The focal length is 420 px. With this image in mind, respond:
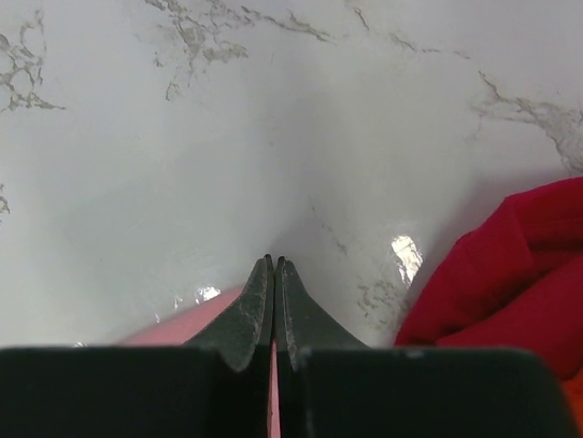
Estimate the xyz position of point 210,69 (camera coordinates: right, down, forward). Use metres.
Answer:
(-0.029, -0.053, 0.147)

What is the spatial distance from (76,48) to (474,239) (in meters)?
0.154

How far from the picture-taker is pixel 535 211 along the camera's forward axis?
13.2cm

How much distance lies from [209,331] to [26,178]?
0.119 meters

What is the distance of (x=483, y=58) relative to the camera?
13.8cm

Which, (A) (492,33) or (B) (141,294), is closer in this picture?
(A) (492,33)

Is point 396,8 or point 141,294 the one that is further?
point 141,294

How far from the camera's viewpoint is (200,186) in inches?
6.02

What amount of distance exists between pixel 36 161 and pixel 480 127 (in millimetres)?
162

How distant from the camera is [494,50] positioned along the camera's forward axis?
0.138 metres

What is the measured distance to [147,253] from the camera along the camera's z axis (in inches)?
6.22

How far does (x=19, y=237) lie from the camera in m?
0.162

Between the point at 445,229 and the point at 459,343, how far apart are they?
1.53 inches

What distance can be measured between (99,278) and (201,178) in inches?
2.25

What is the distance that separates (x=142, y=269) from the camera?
159 millimetres

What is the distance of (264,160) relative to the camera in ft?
0.490

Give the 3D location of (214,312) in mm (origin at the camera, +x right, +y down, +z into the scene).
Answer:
(-29, 35, 159)

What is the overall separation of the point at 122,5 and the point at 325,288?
0.125 meters

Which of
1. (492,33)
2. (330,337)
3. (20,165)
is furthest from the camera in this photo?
(20,165)

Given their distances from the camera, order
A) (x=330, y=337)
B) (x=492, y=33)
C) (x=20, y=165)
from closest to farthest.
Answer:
1. (x=330, y=337)
2. (x=492, y=33)
3. (x=20, y=165)

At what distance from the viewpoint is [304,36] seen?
0.468ft

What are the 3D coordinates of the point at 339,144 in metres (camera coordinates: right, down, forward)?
(0.017, -0.026, 0.146)

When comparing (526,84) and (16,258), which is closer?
(526,84)
